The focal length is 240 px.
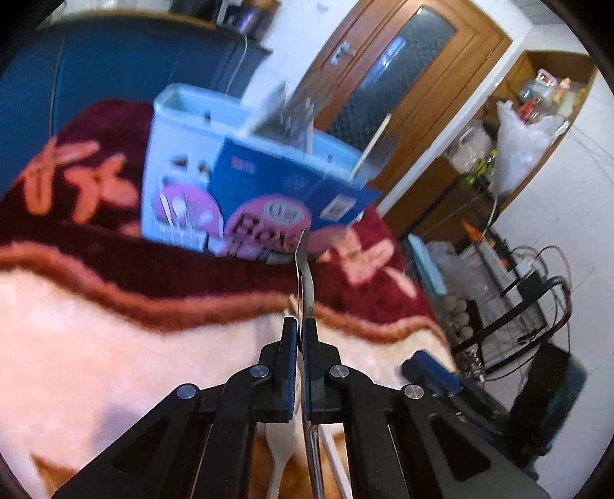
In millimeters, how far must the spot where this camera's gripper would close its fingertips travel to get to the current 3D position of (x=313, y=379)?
54

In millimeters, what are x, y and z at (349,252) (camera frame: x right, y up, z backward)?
(67, 14, -330)

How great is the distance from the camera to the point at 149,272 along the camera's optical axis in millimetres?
150

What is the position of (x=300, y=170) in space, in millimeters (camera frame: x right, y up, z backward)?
(-1, 56, -137)

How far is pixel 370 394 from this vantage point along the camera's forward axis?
65 millimetres

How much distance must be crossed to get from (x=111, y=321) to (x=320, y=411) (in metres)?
0.139

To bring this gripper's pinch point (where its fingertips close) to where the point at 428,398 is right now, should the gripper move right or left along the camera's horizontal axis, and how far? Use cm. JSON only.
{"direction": "right", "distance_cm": 4.1}

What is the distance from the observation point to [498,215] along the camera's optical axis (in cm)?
56.5

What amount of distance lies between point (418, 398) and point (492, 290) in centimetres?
67.2

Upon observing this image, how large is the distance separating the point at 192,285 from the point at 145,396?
89mm

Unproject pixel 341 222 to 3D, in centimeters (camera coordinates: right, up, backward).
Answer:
(3.3, 3.4, -19.4)

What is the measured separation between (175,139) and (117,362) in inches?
5.46

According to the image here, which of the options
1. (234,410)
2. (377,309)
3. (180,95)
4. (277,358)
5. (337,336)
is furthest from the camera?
(377,309)

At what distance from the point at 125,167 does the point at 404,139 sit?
57.94 inches

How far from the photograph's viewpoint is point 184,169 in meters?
0.127

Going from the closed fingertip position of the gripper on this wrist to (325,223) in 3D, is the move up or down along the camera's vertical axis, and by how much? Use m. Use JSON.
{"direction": "up", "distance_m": 0.066}

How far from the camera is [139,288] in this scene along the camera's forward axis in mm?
139

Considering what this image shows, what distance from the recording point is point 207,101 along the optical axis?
142 millimetres

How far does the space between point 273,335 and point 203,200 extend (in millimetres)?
111

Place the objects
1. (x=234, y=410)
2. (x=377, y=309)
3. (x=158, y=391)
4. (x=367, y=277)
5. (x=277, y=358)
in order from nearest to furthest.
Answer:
1. (x=234, y=410)
2. (x=277, y=358)
3. (x=158, y=391)
4. (x=377, y=309)
5. (x=367, y=277)

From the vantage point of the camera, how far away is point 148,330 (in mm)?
126

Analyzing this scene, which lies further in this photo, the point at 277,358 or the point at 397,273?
the point at 397,273

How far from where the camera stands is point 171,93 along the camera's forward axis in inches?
4.57

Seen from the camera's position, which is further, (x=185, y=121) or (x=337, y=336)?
(x=337, y=336)

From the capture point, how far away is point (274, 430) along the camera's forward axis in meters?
0.127

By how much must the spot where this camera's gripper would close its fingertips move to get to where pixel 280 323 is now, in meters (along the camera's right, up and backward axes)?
(-0.017, -0.014, -0.054)
